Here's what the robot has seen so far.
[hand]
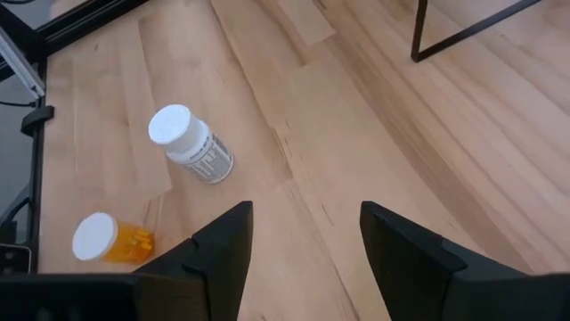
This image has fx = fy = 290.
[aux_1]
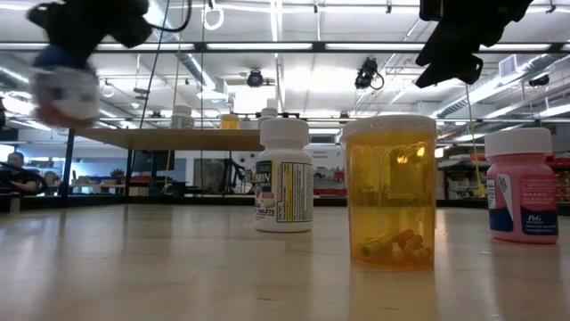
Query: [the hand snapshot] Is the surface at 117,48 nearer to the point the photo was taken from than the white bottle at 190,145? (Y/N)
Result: N
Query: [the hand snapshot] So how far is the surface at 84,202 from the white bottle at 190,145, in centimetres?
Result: 21.4
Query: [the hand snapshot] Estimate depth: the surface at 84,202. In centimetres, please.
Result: 38.0
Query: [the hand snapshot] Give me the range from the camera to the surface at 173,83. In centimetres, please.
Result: 43.0
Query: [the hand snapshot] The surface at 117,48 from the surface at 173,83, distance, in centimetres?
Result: 17.2
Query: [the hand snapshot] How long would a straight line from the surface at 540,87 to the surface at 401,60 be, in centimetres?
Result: 13.6
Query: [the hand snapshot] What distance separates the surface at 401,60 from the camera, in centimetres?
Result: 34.3
